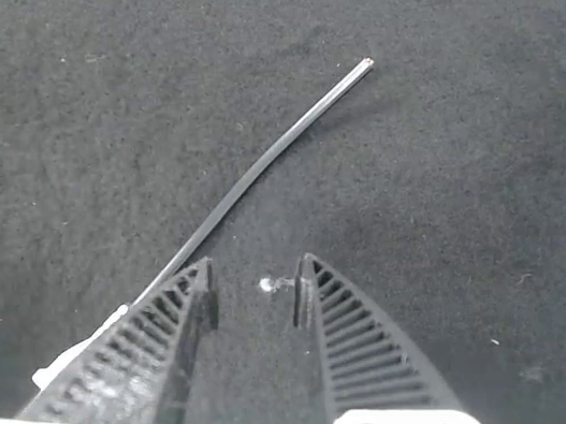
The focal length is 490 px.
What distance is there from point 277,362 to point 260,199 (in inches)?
2.39

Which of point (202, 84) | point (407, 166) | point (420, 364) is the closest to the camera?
point (420, 364)

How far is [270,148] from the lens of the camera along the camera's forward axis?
0.194m

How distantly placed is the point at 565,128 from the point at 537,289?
0.061 meters

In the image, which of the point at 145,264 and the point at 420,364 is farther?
the point at 145,264

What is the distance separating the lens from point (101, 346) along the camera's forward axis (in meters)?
0.098

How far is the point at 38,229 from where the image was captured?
0.196 m

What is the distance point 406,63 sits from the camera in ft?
0.653

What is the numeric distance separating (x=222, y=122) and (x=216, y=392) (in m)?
0.104

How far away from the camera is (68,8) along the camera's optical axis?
0.229 m

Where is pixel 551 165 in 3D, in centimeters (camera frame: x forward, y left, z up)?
(17.9, -9.5, 1.6)

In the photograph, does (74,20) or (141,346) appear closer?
(141,346)

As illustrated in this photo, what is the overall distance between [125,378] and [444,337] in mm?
112

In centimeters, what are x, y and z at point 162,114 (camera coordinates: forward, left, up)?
(20.5, 5.1, 4.2)

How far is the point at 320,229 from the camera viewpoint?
18.2 centimetres

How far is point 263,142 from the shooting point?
19.6cm

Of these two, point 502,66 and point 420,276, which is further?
point 502,66

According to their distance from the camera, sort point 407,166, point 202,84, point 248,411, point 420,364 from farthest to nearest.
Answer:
point 202,84 → point 407,166 → point 248,411 → point 420,364

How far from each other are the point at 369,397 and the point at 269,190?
4.30 inches

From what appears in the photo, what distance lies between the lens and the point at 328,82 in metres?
0.200

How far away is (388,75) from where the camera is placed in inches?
7.80

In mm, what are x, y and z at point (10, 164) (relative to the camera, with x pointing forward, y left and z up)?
(207, 118, 21)

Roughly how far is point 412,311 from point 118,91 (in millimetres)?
151
